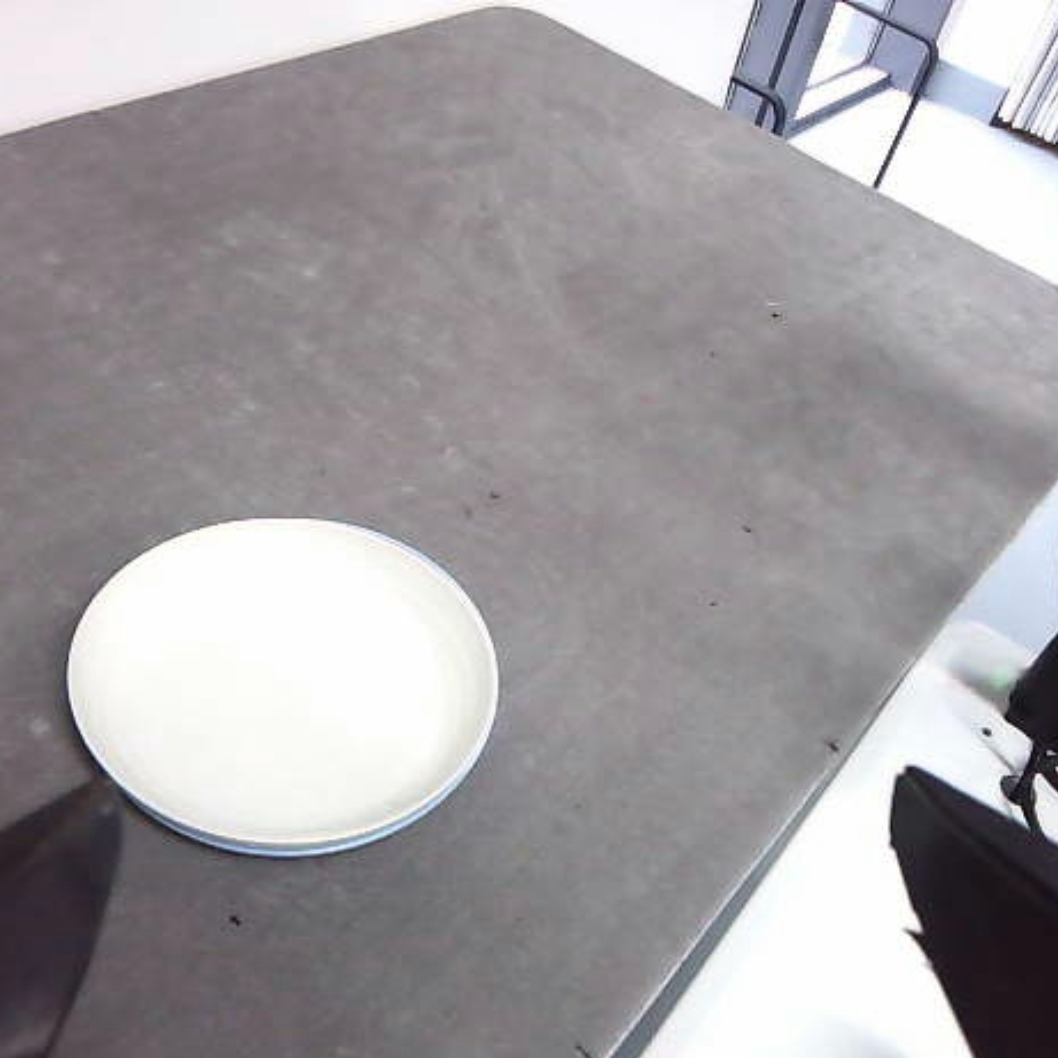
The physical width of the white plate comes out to 210 mm.
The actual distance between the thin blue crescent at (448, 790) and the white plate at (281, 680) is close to 105 mm.
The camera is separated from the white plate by 535 mm.
